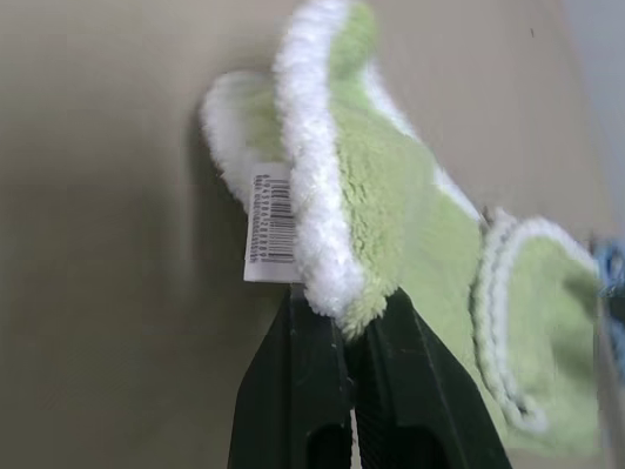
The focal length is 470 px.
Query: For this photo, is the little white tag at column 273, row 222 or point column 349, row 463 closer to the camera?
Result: It looks like point column 349, row 463 is nearer.
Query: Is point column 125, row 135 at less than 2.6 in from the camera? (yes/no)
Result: No.
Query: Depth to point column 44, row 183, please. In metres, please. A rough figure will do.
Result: Point column 44, row 183 sits about 0.09 m away.
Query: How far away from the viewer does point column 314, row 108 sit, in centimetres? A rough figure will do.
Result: It's roughly 9 cm from the lens.
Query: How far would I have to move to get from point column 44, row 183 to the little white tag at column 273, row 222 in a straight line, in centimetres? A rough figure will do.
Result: ~5 cm
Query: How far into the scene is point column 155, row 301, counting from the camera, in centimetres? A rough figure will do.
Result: The depth is 10 cm.
